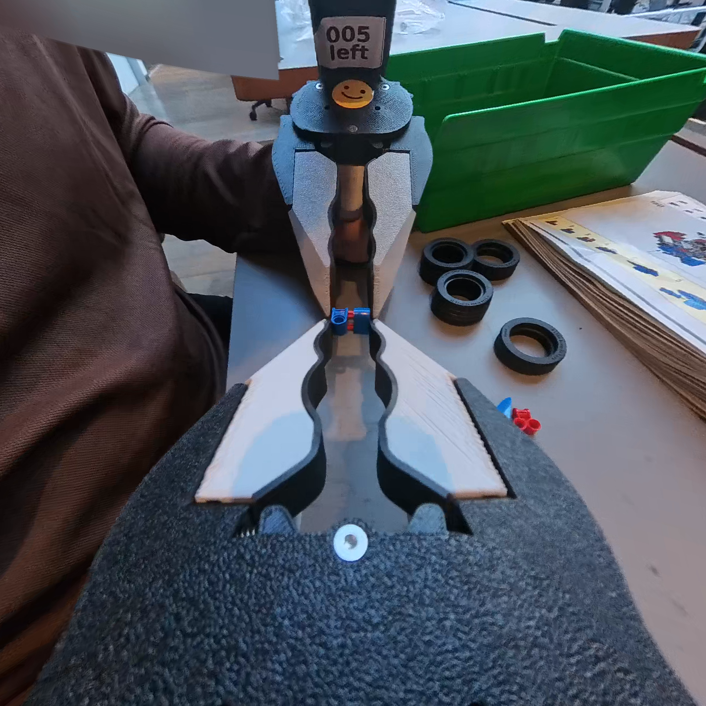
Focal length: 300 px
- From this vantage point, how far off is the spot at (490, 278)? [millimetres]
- 260 mm
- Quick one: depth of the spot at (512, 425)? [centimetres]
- 8.0 cm
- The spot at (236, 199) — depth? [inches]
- 10.9 in
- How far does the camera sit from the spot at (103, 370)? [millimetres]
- 168 mm
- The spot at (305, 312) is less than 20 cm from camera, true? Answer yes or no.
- no
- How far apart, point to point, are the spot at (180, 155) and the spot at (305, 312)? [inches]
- 7.7 in
